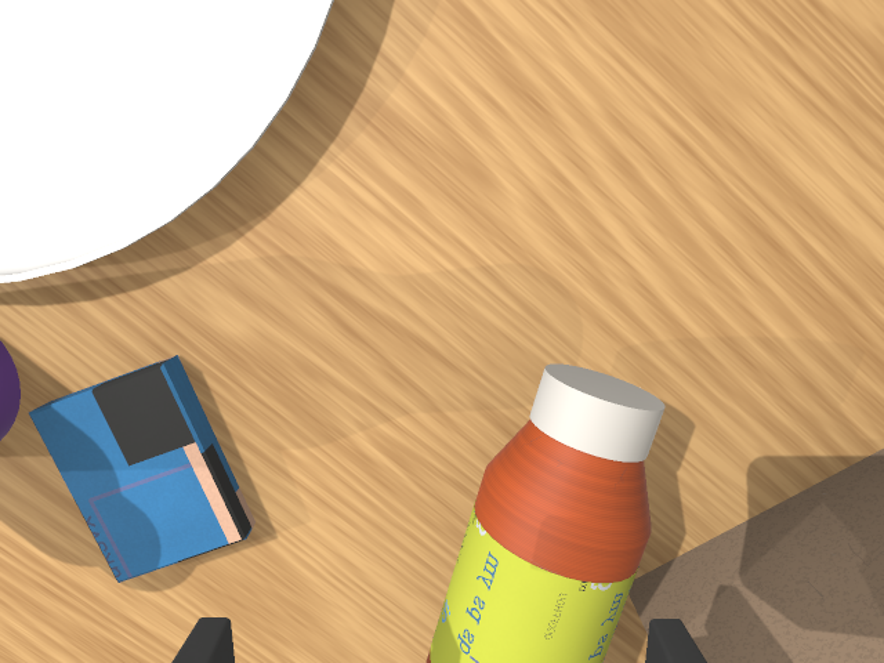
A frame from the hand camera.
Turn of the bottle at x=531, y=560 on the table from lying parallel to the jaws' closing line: 75 degrees
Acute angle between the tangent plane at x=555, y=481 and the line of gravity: 53 degrees
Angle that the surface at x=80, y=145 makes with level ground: 0 degrees
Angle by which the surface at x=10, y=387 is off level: 90 degrees
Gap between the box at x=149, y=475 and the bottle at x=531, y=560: 5.8 cm
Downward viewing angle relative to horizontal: 78 degrees
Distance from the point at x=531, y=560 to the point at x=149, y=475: 10.5 cm
